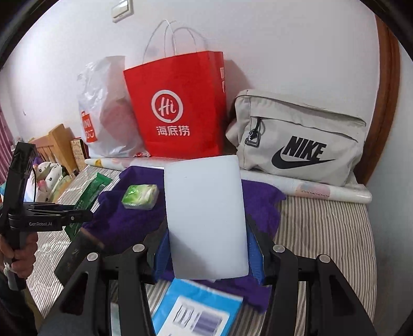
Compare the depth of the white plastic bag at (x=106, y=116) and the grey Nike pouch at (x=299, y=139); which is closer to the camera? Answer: The grey Nike pouch
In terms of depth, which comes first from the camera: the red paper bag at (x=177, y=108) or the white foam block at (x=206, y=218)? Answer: The white foam block
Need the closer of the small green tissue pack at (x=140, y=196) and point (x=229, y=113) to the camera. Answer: The small green tissue pack at (x=140, y=196)
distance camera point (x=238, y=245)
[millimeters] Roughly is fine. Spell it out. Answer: Ninety-three millimetres
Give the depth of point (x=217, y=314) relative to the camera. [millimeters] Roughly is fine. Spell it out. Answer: One hundred twenty-one millimetres
